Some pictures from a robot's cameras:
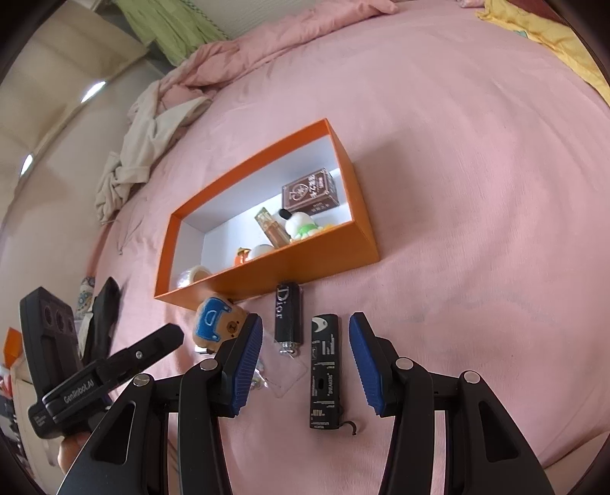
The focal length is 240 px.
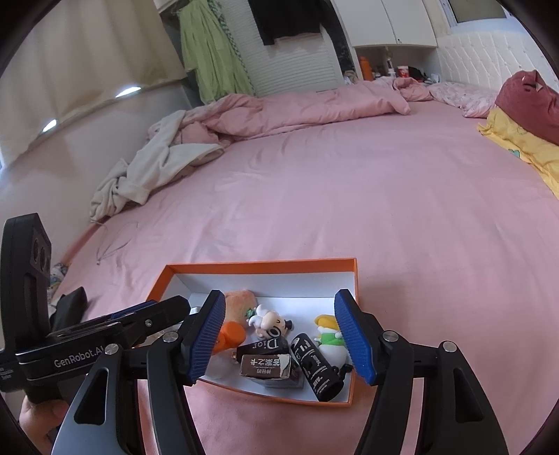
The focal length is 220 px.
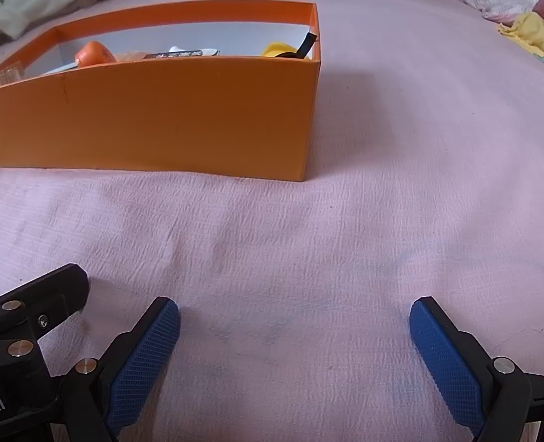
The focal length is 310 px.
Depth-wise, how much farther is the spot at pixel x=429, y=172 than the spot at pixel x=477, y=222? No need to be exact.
1 inch.
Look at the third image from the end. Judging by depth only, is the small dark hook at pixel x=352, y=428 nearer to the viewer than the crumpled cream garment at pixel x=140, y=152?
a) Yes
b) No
a
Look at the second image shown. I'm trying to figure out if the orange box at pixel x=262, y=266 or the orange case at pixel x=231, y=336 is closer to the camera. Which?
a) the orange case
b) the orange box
a
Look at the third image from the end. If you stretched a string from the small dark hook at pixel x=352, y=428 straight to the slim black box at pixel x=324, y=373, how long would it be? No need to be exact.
2 inches.
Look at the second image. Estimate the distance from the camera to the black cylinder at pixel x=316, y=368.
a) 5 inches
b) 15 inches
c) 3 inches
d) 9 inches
a
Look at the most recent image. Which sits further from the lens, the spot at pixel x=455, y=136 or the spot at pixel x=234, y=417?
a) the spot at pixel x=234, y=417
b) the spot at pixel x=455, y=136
b
